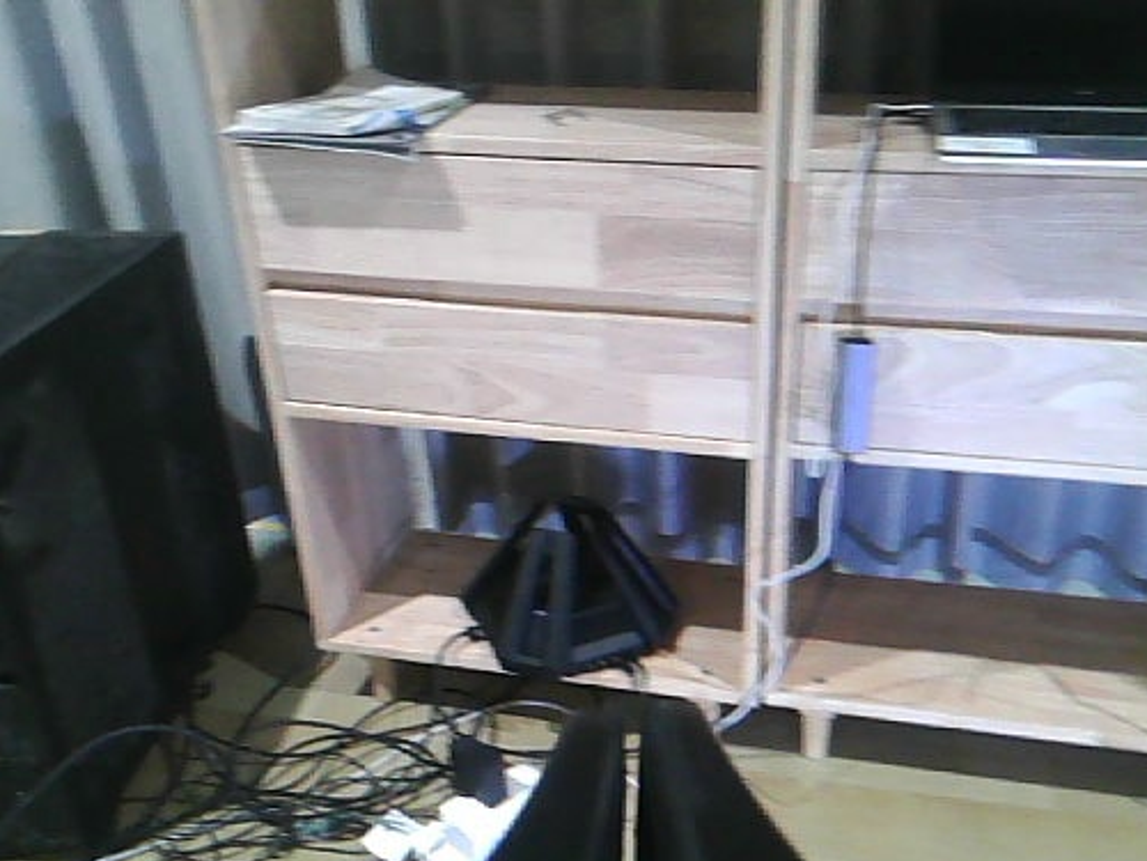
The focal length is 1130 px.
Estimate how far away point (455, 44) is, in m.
1.453
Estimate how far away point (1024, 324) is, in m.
1.110
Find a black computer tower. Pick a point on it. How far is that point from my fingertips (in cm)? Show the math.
Where the fingertips would meet: at (636, 786), depth ≈ 12.0 cm
Black computer tower: at (90, 575), depth ≈ 130.1 cm
Ahead = object depth − fingertip depth = 130.1 − 12.0 = 118.1 cm
Right of the fingertips ≈ -62.1 cm
Down from the fingertips ≈ 5.1 cm
Distance = √(ahead² + right² + down²) = √(118.1² + (-62.1)² + 5.1²) = 133.5 cm
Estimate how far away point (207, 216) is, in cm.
166.1
